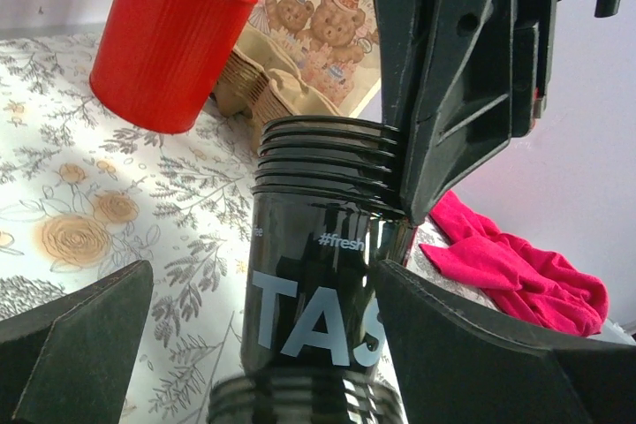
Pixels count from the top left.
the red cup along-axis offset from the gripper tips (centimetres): 21.5
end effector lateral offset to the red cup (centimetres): left by 7.8
